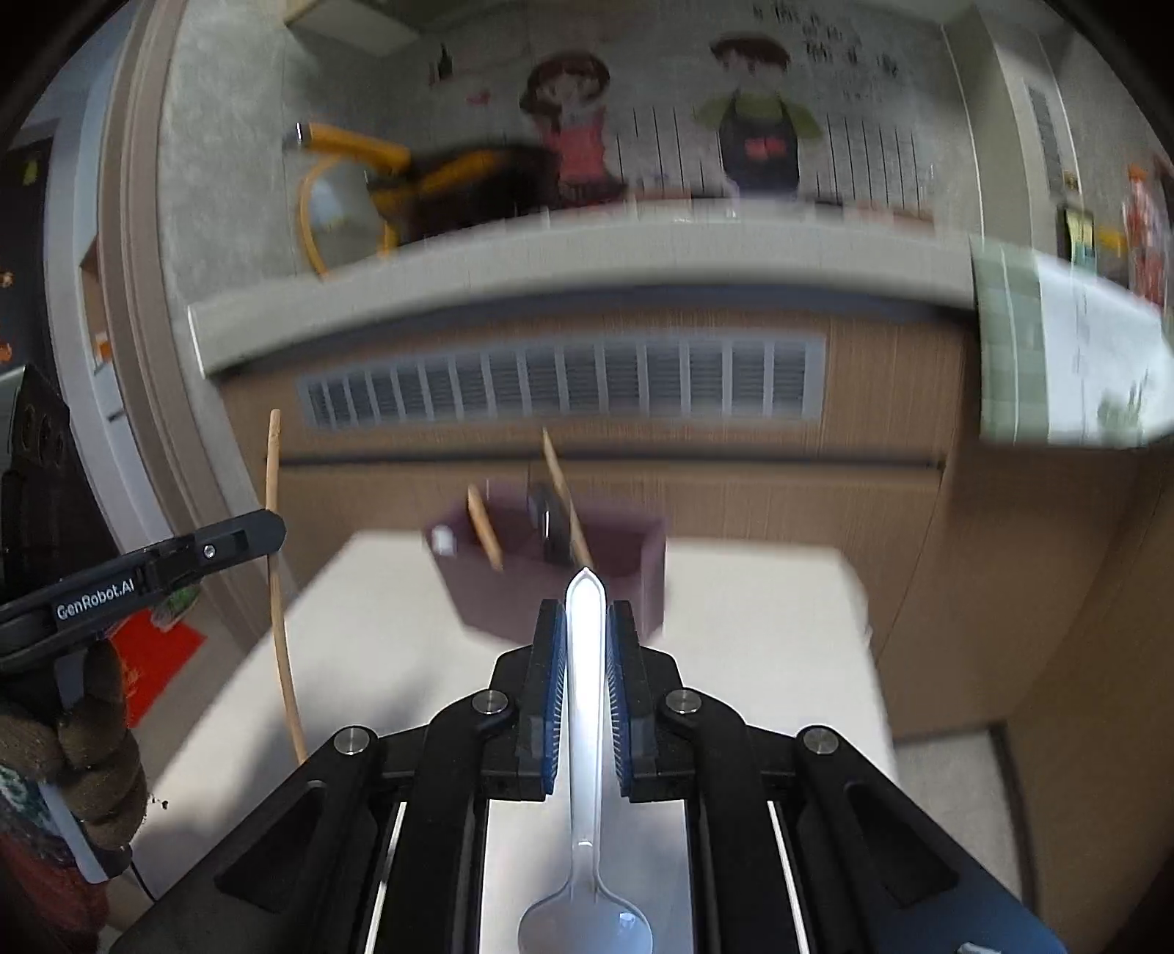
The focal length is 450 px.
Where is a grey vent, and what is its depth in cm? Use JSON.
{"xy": [637, 376], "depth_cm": 39.1}
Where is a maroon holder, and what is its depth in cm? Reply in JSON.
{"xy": [625, 538], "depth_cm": 34.6}
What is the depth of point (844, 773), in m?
0.056
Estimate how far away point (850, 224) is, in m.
0.258
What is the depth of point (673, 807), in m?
0.233
